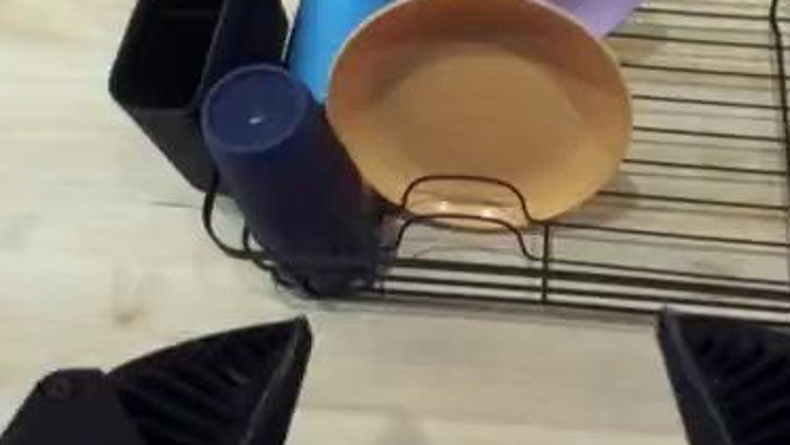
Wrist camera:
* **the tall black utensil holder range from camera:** 47 cm.
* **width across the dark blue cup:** 6 cm.
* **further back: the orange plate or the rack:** The rack.
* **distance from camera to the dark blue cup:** 37 cm.
